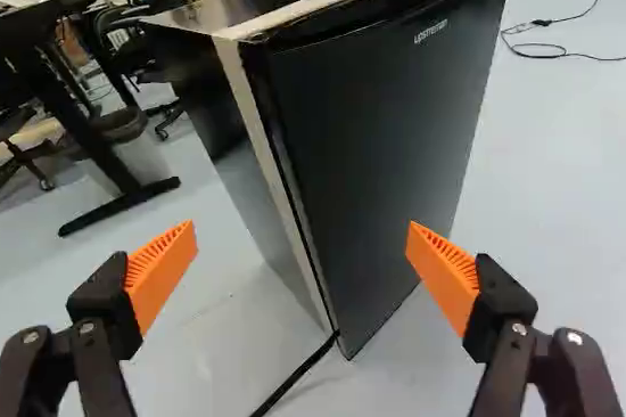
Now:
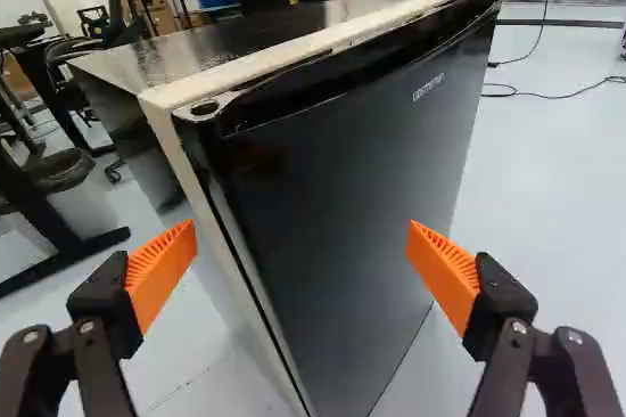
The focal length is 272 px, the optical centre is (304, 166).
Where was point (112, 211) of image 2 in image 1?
[163, 163]
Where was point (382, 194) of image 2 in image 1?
[387, 121]
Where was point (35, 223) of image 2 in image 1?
[104, 169]
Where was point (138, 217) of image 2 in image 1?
[185, 168]
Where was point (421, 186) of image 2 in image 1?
[427, 123]
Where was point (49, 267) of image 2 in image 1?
[117, 205]
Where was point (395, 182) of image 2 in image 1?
[399, 114]
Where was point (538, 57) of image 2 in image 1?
[598, 15]
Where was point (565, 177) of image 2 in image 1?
[602, 141]
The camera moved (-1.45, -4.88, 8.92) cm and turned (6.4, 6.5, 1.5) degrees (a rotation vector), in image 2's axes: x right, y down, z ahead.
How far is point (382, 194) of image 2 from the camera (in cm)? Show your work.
Same point in image 1: (387, 121)
Lens distortion: small
With the camera's turn undone = (387, 121) rotated by (-6.4, -6.5, -1.5) degrees = (353, 151)
Parallax in y = 151 - 194 = -43 px
Pixels from centre = 151 - 166 = -15 px
Depth = (focal length × move down - pixels from centre × move ahead) / parallax = (272 × (-4.88) - (-15) × 8.92) / (-43) = (-1327.36 - (-133.8)) / (-43) = -1193.56 / (-43) = 27.8 cm
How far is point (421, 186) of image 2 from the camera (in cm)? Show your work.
Same point in image 1: (427, 123)
Lens distortion: small
With the camera's turn undone = (427, 123) rotated by (-6.4, -6.5, -1.5) degrees = (390, 152)
Parallax in y = 152 - 186 = -34 px
Pixels from centre = 152 - 166 = -14 px
Depth = (focal length × move down - pixels from centre × move ahead) / parallax = (272 × (-4.88) - (-14) × 8.92) / (-34) = (-1327.36 - (-124.88)) / (-34) = -1202.48 / (-34) = 35.4 cm
